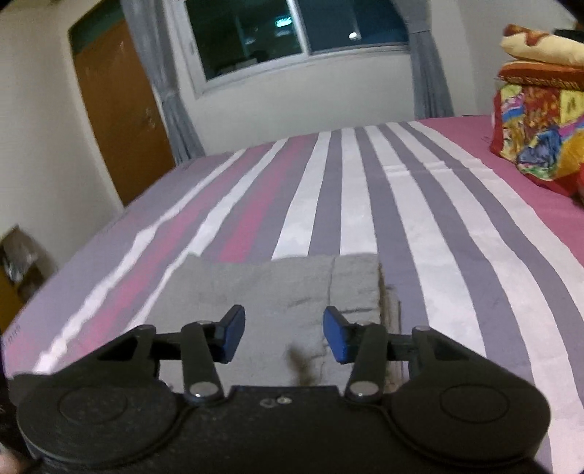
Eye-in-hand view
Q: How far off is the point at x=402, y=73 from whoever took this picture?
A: Looks like 1.51 metres.
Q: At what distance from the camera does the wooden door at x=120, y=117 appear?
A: The depth is 1.88 metres.
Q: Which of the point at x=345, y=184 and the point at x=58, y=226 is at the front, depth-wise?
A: The point at x=345, y=184 is closer to the camera.
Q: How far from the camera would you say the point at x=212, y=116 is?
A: Somewhere near 1.87 metres.
